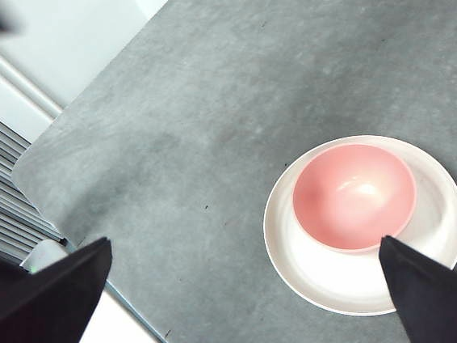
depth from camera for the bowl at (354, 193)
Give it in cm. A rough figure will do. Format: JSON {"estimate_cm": 42}
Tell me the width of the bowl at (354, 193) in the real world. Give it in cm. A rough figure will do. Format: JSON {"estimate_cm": 12}
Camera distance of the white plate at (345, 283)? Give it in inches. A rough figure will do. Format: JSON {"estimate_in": 14}
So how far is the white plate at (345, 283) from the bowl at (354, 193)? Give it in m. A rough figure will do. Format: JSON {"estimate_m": 0.11}
